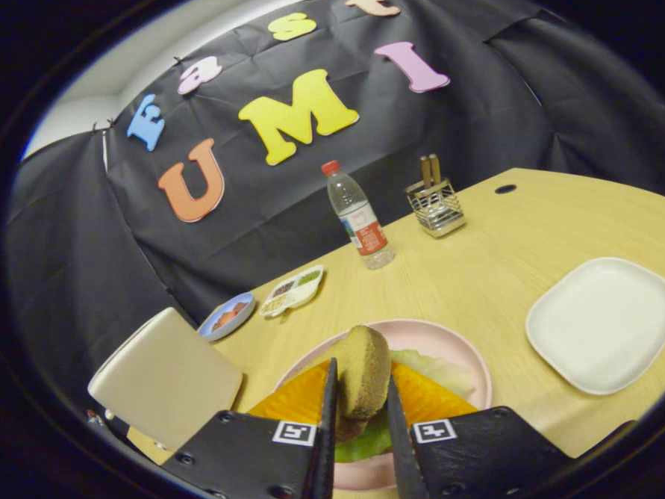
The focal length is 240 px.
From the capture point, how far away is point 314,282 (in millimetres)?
501

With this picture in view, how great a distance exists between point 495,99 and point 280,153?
0.83 metres

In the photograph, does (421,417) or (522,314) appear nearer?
(421,417)

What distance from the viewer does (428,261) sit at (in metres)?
0.38

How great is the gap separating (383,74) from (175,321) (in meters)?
0.97

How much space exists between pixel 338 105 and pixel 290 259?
65.3 cm

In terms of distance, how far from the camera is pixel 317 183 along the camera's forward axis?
78.0cm

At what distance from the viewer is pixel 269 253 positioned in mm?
860

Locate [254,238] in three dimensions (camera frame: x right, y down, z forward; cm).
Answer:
(-28.5, -4.5, 84.8)

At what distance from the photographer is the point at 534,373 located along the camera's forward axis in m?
0.11

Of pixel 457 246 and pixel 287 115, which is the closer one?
pixel 457 246

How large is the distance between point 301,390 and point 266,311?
42.1 cm

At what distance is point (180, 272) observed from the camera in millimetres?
888

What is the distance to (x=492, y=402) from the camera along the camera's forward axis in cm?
11.0

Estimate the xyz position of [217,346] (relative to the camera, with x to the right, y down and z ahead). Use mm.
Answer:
(-285, 262, 484)

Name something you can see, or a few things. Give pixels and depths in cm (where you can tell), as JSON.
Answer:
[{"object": "toaster", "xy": [167, 376]}, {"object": "leafy greens", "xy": [436, 369]}, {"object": "pink plate", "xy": [469, 354], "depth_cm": 13.9}, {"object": "white tray", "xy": [600, 324]}, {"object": "orange base bread", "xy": [428, 399], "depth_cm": 8.2}, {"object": "table", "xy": [514, 242], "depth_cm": 27.9}]

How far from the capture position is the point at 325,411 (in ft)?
0.26

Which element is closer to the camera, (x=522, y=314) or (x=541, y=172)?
(x=522, y=314)
